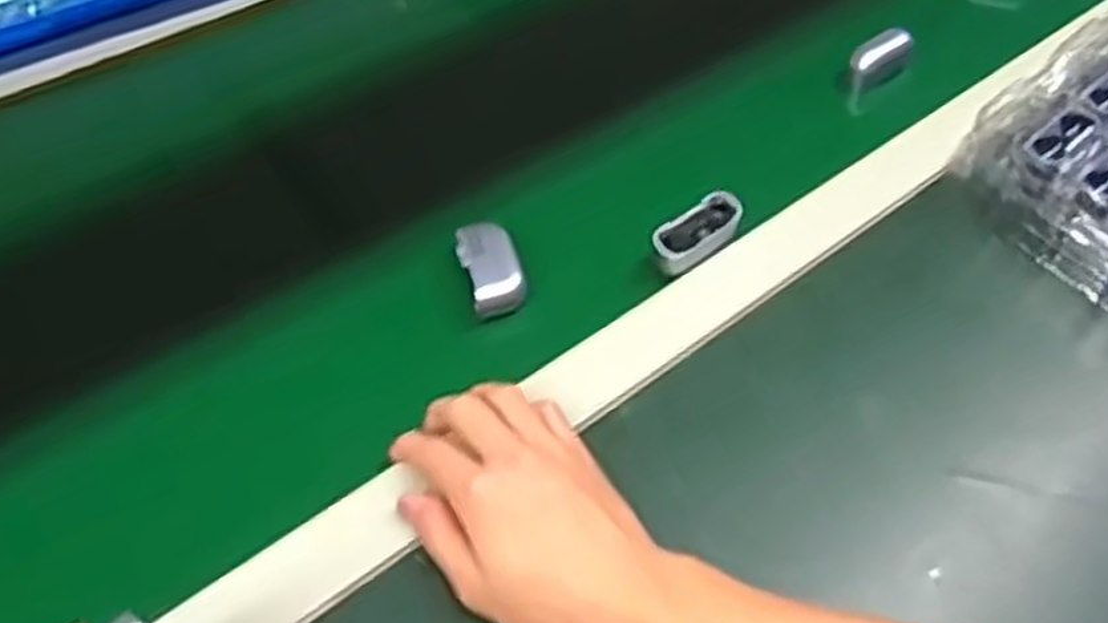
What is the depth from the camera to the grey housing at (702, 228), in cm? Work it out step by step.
Edges: (656, 260), (742, 204)
True size across the line of sight ≈ 6.3 cm
Size in pixels = √((742 − 656)² + (260 − 204)²) = 103 px
Focal length ≈ 970 px
Distance = focal length × true size / size in pixels = 970 × 6.3 / 103 = 59.3 cm
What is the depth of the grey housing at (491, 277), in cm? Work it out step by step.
Edges: (476, 222), (507, 315)
True size across the line of sight ≈ 5.7 cm
Size in pixels = √((507 − 476)² + (315 − 222)²) = 98 px
Distance = focal length × true size / size in pixels = 970 × 5.7 / 98 = 56.4 cm
